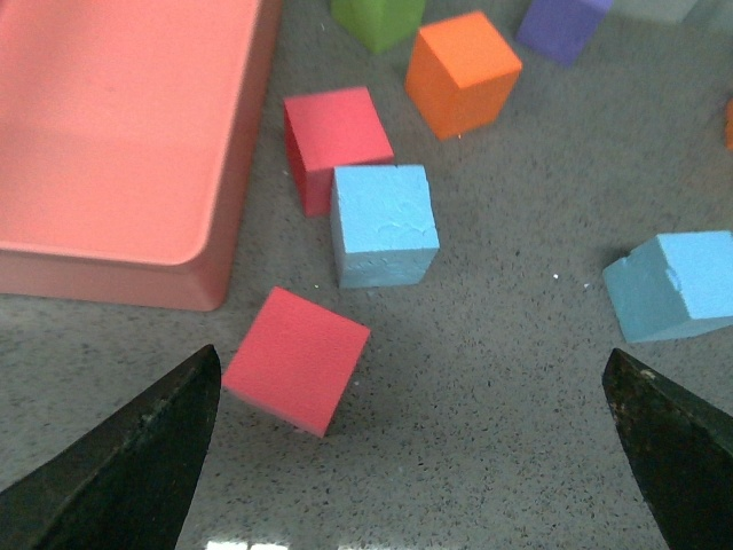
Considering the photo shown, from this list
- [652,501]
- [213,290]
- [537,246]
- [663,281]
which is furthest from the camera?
[537,246]

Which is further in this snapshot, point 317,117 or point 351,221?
point 317,117

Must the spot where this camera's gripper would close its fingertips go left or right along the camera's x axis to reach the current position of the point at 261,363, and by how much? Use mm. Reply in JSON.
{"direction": "left", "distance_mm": 64}

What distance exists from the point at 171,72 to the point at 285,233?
0.175m

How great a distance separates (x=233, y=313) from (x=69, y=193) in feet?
0.481

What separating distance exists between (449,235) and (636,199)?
0.176 metres

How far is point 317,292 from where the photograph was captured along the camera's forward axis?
314 mm

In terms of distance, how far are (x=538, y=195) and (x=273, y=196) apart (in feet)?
0.704

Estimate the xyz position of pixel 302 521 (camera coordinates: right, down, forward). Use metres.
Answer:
(-0.036, 0.137, 0.259)

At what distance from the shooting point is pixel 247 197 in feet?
1.102

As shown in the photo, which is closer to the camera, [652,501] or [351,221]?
[652,501]

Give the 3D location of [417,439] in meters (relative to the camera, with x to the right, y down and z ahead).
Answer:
(0.032, 0.099, 0.286)

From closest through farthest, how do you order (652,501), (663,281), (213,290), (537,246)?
(652,501) < (213,290) < (663,281) < (537,246)

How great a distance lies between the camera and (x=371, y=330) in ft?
1.014

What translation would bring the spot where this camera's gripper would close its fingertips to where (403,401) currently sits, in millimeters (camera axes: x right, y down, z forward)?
(14, 59, 192)

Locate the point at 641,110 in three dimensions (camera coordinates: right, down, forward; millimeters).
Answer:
(265, -164, 435)

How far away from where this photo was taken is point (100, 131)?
0.340m

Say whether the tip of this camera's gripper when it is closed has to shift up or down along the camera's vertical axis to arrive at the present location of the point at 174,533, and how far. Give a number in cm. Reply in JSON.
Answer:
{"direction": "down", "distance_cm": 2.8}

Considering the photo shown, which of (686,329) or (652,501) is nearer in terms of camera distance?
(652,501)

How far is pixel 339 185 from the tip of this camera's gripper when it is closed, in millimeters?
194

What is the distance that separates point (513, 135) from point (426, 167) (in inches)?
3.62

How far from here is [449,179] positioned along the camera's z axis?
36.9 centimetres

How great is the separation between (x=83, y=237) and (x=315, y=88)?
216mm

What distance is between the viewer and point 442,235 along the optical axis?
34.6cm

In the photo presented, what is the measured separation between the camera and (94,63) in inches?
14.33

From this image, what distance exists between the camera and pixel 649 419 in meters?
0.086

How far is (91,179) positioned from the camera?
323 millimetres
